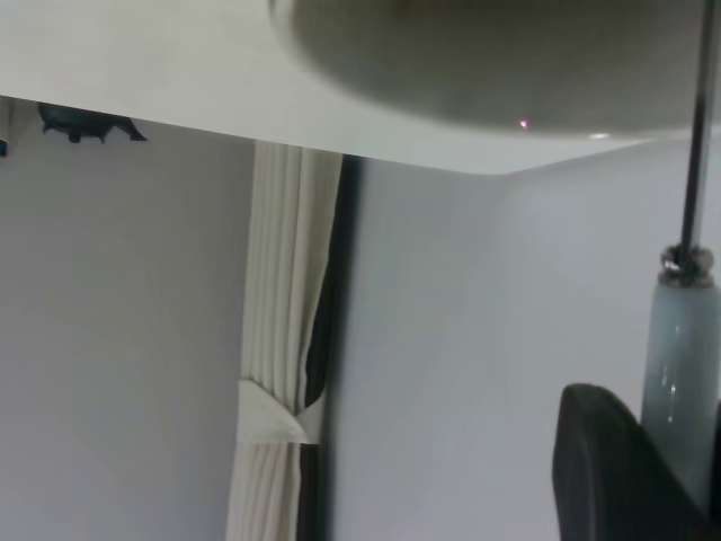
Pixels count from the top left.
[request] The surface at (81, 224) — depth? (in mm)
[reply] about 1327 mm
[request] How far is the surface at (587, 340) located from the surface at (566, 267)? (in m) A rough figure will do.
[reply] about 0.07 m
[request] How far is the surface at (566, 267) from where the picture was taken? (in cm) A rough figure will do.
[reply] about 57 cm
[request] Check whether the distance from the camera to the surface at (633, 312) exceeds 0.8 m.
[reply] no
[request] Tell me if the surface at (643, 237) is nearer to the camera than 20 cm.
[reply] no
